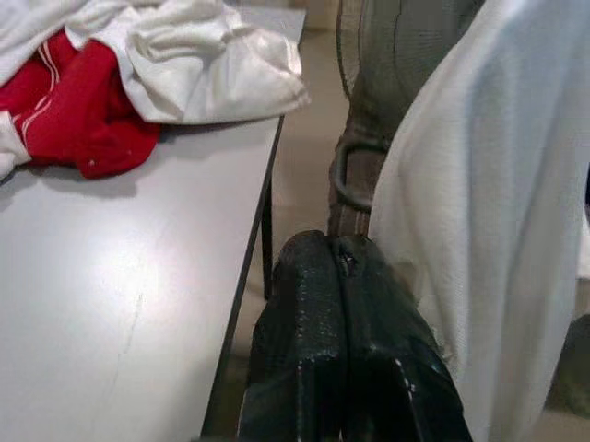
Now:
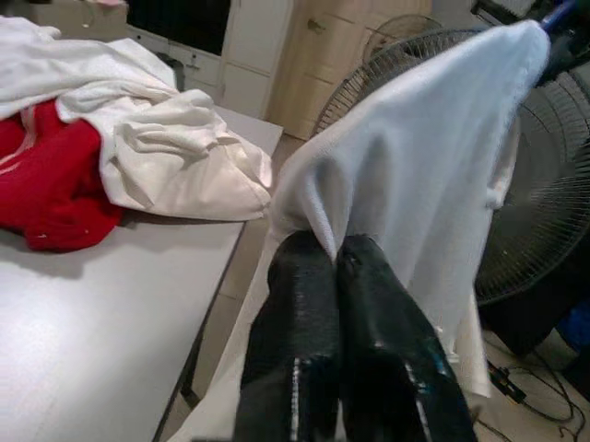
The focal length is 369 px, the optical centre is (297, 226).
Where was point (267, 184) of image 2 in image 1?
[297, 72]
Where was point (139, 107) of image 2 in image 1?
[144, 15]
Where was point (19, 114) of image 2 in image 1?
[38, 53]
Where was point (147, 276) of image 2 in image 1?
[196, 183]
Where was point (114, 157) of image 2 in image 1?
[134, 72]
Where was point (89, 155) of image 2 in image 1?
[109, 75]
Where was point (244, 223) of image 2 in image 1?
[281, 117]
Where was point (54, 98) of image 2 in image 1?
[62, 28]
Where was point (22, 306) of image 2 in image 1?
[94, 226]
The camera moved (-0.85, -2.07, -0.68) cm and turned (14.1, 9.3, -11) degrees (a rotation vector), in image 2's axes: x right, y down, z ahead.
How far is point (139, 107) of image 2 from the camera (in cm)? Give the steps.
Same point in image 1: (144, 15)
Lens distortion: too large to triangulate
Estimated depth: about 33.5 cm
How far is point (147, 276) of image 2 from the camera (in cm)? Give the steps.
Same point in image 1: (196, 183)
Lens distortion: small
With the camera's turn undone = (196, 183) rotated by (-14.1, -9.3, 11) degrees = (131, 248)
Disparity in y = 248 - 276 = -28 px
Pixels from centre = 248 - 226 = 22 px
Depth = (focal length * move down - pixels from centre * move ahead) / disparity = (369 * (-2.07) - 22 * (-0.68)) / (-28) = (-763.83 - (-14.96)) / (-28) = -748.87 / (-28) = 26.7 cm
